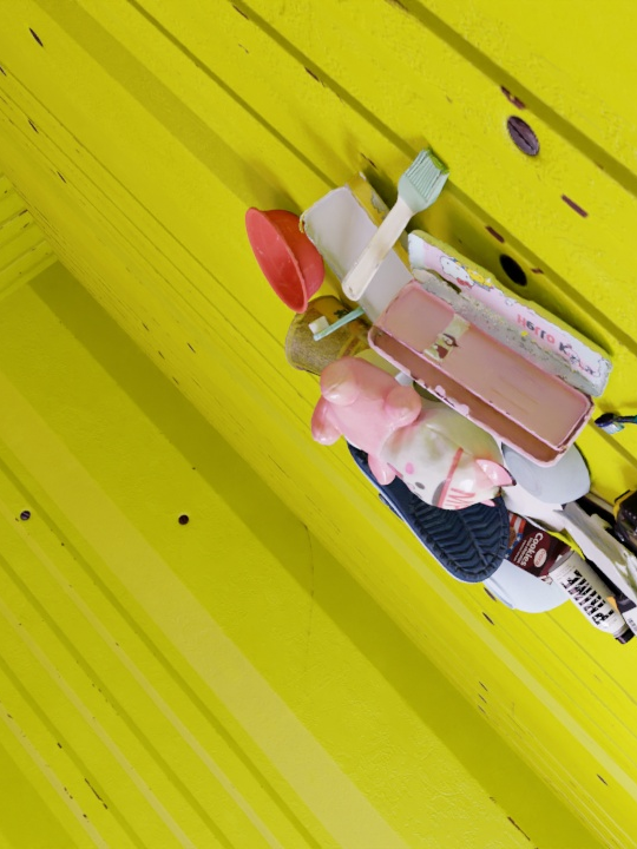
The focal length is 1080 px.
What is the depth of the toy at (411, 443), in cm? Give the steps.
Opposite edges: (321, 371), (512, 484)
Real span: about 21.7 cm
Span in the image = sqrt((512 - 321)^2 + (484 - 371)^2) = 222 px
Depth = focal length * real span / span in the image = 1080 * 21.7 / 222 = 105.6 cm
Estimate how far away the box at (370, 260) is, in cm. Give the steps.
Opposite edges: (429, 152), (313, 339)
Real span: about 20.2 cm
Span in the image = sqrt((429 - 313)^2 + (339 - 152)^2) = 220 px
Depth = focal length * real span / span in the image = 1080 * 20.2 / 220 = 99.2 cm
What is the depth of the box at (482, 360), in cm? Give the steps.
Opposite edges: (383, 309), (574, 440)
Real span: about 19.0 cm
Span in the image = sqrt((574 - 383)^2 + (440 - 309)^2) = 232 px
Depth = focal length * real span / span in the image = 1080 * 19.0 / 232 = 88.4 cm
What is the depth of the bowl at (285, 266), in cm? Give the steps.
Opposite edges: (248, 209), (306, 309)
Real span: about 13.1 cm
Span in the image = sqrt((306 - 248)^2 + (309 - 209)^2) = 116 px
Depth = focal length * real span / span in the image = 1080 * 13.1 / 116 = 122.0 cm
